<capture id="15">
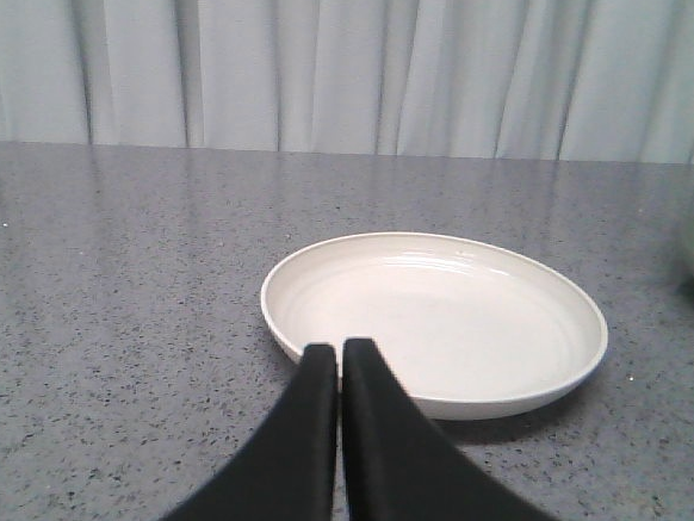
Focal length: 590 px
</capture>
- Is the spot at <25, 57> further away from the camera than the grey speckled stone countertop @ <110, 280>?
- Yes
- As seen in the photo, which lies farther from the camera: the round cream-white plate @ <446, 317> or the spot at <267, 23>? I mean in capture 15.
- The spot at <267, 23>
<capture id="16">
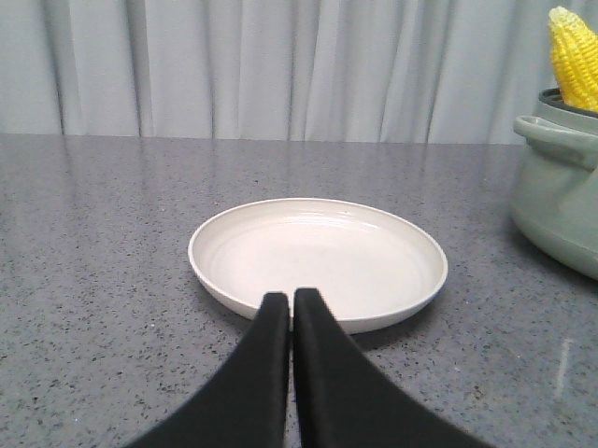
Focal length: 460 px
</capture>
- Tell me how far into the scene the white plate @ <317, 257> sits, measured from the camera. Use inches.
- About 15.4 in
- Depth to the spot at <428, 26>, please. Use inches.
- About 29.4 in
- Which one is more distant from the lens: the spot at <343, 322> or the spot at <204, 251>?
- The spot at <204, 251>
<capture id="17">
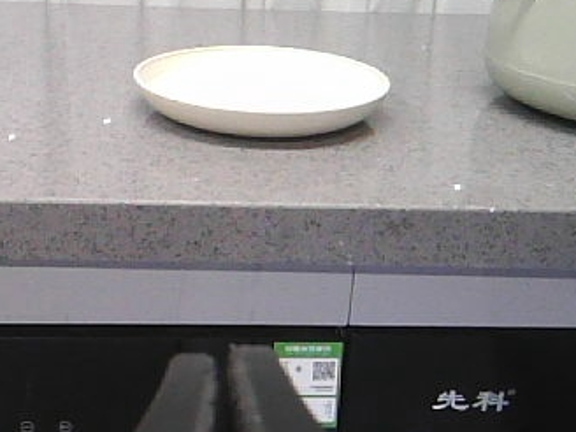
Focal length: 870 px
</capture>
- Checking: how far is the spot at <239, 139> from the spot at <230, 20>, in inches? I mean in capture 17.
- About 17.4 in
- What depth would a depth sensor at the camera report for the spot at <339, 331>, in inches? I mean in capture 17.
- About 22.2 in
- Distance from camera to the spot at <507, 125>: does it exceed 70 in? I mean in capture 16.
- No
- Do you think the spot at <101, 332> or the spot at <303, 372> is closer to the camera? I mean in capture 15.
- The spot at <303, 372>
